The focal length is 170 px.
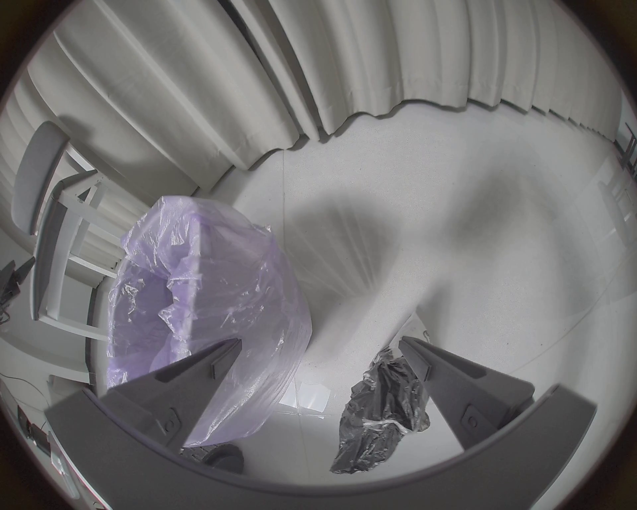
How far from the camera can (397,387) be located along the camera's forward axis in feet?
0.333

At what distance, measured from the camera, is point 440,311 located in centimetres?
22.7

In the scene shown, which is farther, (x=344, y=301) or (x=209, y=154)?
(x=209, y=154)

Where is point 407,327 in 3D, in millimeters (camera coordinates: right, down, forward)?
(129, 104, 221)

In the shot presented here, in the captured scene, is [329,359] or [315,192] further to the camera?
[315,192]

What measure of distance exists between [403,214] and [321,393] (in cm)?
35.5

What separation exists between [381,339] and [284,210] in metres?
0.355

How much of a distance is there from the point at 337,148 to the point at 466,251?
425 millimetres

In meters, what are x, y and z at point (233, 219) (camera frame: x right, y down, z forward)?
(-0.065, -0.027, 0.121)

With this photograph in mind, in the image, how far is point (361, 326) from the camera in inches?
10.38

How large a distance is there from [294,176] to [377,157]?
23.5cm

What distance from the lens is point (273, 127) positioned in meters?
0.436

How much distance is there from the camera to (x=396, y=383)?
0.345 ft

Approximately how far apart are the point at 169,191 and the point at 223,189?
0.280 metres

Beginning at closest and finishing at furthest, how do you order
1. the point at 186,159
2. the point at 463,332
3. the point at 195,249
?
the point at 195,249 < the point at 463,332 < the point at 186,159

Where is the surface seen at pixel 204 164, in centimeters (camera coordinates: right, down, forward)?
(-42.7, -34.0, 52.7)

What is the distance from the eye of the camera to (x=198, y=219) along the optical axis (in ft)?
0.350

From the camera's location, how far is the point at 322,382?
24.5 cm

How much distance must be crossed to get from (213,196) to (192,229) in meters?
0.623

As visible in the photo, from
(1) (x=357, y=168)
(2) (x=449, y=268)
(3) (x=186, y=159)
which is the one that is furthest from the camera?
(3) (x=186, y=159)

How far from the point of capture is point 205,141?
48.2cm

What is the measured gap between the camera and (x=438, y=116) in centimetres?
38.9

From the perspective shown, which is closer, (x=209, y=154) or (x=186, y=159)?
(x=186, y=159)
